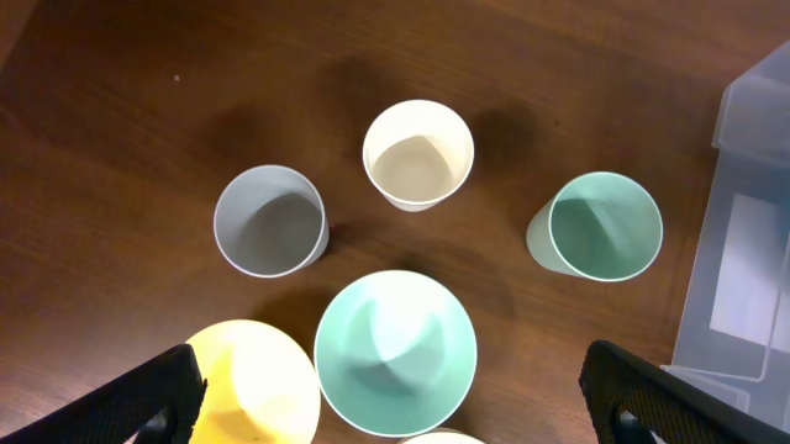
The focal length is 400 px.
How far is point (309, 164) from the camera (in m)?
0.370
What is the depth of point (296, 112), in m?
0.378
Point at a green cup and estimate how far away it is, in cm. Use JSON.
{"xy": [396, 344], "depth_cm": 34.0}
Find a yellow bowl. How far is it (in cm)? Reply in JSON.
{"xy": [262, 401], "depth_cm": 33.3}
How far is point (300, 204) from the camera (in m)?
0.358
